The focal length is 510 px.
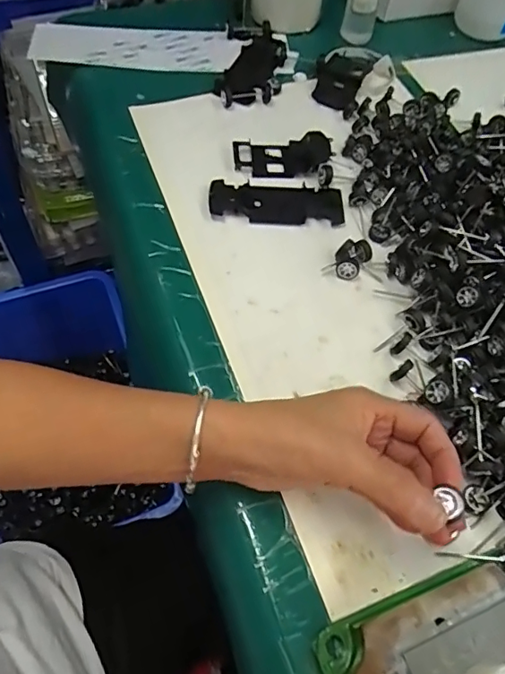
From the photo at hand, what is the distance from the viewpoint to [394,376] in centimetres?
39.1

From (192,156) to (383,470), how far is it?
357 millimetres

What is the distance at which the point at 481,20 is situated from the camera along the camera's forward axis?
0.665m

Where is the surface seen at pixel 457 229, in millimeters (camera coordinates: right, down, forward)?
(174, -91, 434)

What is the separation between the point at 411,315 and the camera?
418mm

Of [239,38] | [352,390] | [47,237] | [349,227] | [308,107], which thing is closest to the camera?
[352,390]

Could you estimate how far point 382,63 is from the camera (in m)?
0.596

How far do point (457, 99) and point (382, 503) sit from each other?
506mm

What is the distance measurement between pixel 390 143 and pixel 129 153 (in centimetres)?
26.3

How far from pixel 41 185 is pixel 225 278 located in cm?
54.9

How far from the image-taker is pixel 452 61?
24.79 inches

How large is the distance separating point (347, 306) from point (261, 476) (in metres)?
0.183

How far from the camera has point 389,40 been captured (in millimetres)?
659

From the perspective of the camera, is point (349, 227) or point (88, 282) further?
point (88, 282)

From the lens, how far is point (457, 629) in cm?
27.9

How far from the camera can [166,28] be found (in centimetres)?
60.8

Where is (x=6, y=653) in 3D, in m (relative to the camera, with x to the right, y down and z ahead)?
(-0.161, 0.207, 0.335)

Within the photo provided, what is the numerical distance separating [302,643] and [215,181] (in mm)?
379

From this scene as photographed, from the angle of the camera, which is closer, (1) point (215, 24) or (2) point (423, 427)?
(2) point (423, 427)

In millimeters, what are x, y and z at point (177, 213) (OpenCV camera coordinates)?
(-68, -112, 465)

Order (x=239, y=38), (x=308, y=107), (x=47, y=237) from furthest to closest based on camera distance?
(x=47, y=237) > (x=239, y=38) > (x=308, y=107)

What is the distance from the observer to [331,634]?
30.1 cm

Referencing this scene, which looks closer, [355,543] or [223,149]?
[355,543]
